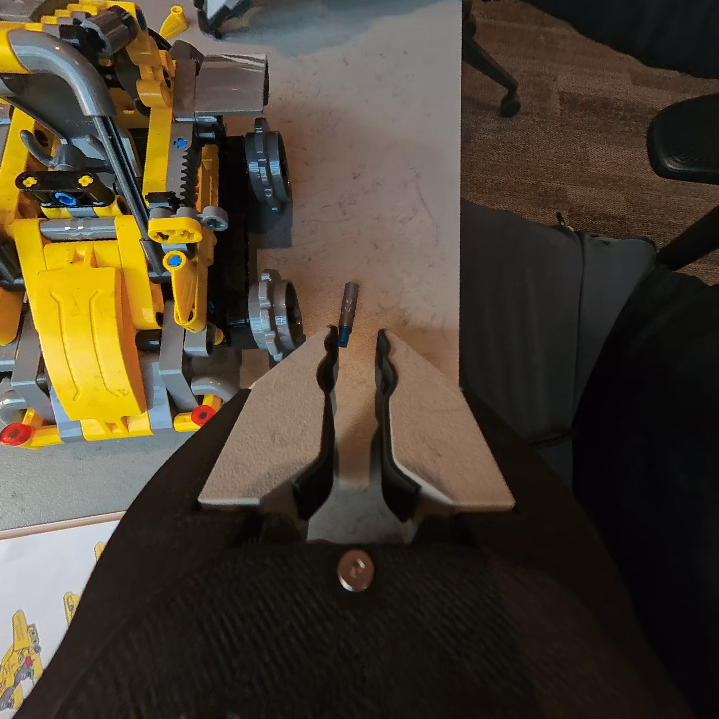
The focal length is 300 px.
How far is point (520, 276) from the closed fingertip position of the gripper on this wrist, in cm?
20.2

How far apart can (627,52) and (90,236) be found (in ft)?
1.297

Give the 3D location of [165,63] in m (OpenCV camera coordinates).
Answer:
(-0.072, -0.110, 0.113)

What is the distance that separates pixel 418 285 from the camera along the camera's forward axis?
0.540ft

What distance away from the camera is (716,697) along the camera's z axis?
171mm

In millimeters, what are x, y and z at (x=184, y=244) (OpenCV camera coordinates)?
(-59, -39, 102)

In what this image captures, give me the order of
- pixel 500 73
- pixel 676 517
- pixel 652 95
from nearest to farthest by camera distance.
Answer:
pixel 676 517
pixel 500 73
pixel 652 95

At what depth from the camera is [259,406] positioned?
88mm

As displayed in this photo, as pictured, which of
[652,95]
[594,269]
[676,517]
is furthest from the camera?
[652,95]

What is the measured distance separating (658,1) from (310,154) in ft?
0.876

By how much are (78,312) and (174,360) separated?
3.2cm

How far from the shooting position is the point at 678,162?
0.255 meters

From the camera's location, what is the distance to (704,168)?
0.827ft

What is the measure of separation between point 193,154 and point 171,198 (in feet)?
0.106

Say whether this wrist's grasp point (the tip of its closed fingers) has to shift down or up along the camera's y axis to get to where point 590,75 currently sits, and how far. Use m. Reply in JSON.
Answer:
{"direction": "up", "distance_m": 1.084}

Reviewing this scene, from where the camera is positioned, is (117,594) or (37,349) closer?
(117,594)

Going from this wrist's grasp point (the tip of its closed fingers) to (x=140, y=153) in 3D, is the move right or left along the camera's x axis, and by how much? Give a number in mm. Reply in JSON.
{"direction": "left", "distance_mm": 93}

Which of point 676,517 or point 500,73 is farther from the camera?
point 500,73

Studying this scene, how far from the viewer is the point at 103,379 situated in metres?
0.103

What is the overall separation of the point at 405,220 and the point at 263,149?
0.266ft

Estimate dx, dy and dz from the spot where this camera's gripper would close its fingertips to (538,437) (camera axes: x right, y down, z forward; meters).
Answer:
(0.148, 0.079, 0.097)

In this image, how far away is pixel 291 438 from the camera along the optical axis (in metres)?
0.078

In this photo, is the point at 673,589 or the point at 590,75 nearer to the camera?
the point at 673,589

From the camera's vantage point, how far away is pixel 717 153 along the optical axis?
25.2 centimetres

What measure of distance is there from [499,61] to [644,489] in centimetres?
159.0

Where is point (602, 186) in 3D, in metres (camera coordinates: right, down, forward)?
(0.840, -0.599, 1.044)

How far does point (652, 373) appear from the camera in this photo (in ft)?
0.698
